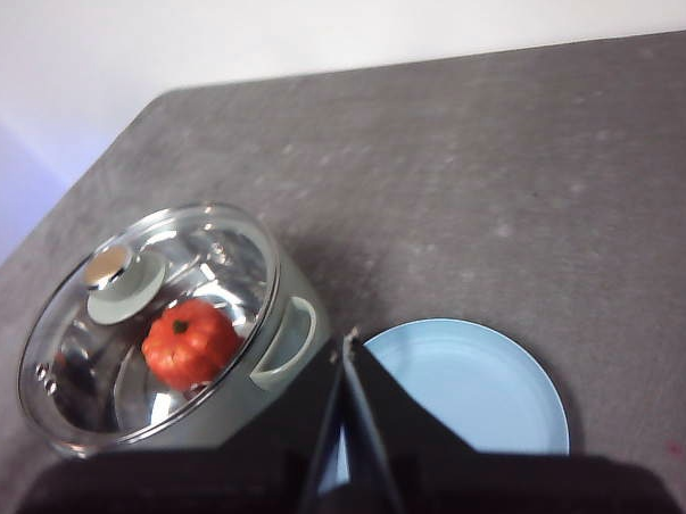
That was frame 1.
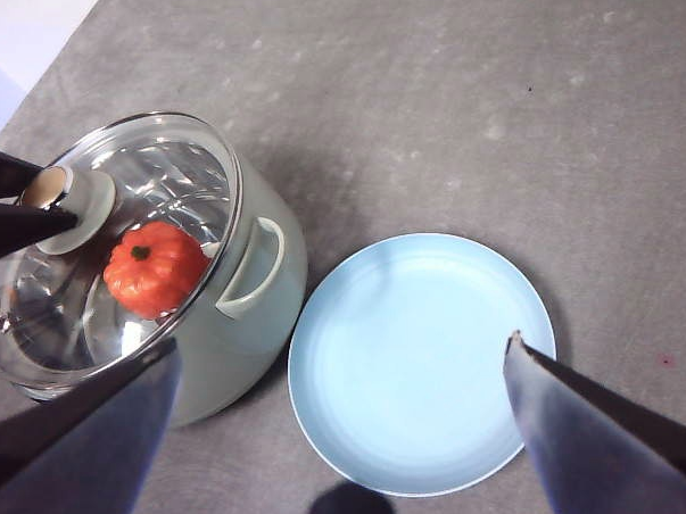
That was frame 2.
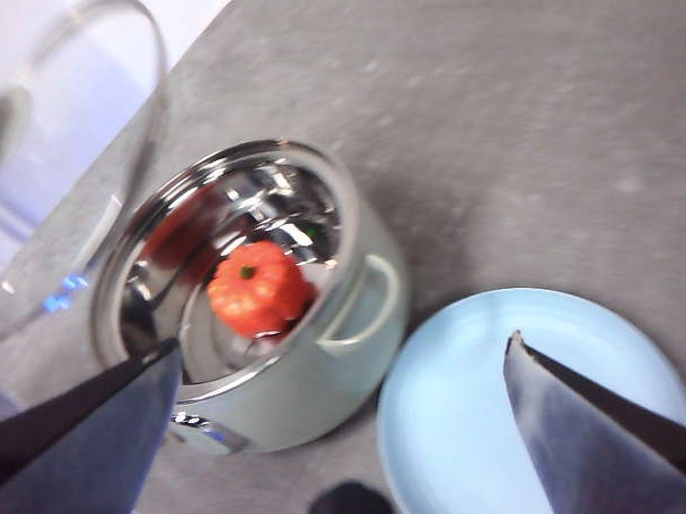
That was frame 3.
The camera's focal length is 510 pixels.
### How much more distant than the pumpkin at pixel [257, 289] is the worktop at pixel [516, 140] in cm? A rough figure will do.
11 centimetres.

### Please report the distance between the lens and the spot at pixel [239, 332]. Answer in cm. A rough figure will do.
41 centimetres.

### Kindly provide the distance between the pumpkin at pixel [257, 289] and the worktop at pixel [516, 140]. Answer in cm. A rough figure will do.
30 centimetres.

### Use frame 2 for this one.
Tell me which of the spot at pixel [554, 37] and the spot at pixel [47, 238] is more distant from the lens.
The spot at pixel [554, 37].

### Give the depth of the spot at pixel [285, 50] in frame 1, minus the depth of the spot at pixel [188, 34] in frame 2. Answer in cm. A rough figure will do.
12 centimetres.

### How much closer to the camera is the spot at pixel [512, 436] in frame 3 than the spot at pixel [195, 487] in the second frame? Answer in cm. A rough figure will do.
5 centimetres.

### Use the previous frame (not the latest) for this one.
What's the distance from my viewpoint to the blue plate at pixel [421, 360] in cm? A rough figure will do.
40 centimetres.

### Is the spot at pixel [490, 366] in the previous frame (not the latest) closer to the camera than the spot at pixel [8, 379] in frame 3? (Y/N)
Y.

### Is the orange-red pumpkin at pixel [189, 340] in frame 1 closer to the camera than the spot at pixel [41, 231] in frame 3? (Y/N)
Y.

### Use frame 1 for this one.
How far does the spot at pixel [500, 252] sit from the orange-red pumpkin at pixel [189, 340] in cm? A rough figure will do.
30 centimetres.

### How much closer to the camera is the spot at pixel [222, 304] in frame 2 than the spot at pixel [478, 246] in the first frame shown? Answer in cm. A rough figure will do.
18 centimetres.

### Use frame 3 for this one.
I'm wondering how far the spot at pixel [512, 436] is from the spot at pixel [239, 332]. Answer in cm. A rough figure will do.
22 centimetres.

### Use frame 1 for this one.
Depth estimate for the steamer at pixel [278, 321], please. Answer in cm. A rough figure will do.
39 centimetres.

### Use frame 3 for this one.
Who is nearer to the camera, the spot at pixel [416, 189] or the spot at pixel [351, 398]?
The spot at pixel [351, 398].

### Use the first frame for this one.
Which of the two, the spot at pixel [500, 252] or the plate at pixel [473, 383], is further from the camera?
The spot at pixel [500, 252].

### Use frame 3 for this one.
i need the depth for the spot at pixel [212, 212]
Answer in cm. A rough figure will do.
47 centimetres.

